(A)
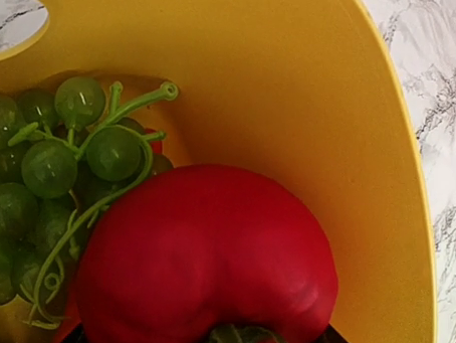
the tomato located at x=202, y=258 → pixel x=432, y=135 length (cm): 31.7
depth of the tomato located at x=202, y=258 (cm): 7.0
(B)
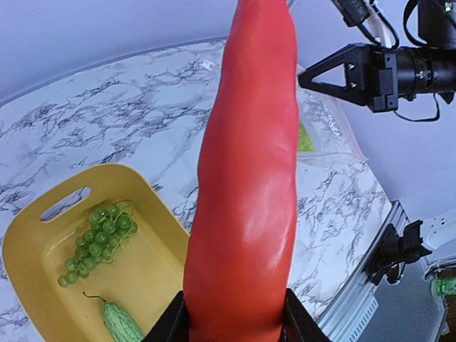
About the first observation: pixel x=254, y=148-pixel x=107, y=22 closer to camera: pixel x=107, y=22
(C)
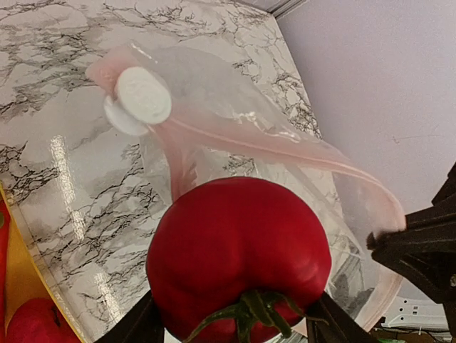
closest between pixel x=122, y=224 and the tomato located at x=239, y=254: tomato located at x=239, y=254
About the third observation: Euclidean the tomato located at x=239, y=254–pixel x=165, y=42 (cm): 36.7
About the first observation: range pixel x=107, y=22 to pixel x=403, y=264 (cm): 10.5
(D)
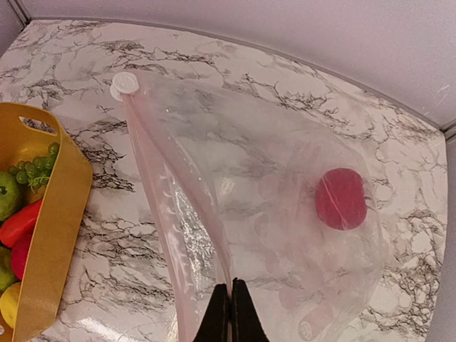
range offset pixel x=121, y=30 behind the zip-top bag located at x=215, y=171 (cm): 9.7
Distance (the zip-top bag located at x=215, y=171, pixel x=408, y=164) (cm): 35.5
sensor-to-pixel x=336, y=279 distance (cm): 29.6
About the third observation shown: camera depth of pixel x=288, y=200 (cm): 8.3
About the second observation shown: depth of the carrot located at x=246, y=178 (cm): 6.5
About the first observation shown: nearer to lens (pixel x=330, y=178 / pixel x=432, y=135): pixel x=330, y=178
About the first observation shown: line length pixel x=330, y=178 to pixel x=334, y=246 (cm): 2.4
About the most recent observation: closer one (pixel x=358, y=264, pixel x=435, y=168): pixel x=358, y=264
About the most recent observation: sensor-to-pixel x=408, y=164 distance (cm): 36.3
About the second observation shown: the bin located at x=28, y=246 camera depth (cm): 22.8
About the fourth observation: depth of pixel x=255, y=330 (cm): 6.2
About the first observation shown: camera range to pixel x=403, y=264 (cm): 8.4
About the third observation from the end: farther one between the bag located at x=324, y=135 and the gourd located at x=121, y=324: bag
